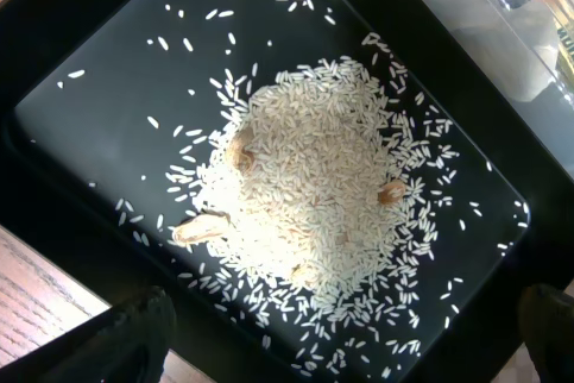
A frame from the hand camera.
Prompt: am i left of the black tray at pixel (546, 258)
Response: Yes

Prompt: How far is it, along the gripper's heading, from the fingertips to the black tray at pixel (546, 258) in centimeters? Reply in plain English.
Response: The gripper's remaining advance to be level with the black tray at pixel (546, 258) is 11.3 cm.

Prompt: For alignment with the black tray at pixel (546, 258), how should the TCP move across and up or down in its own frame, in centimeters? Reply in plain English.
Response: The sideways and vertical offset from the gripper's axis to the black tray at pixel (546, 258) is 12.2 cm to the right and 7.7 cm down.

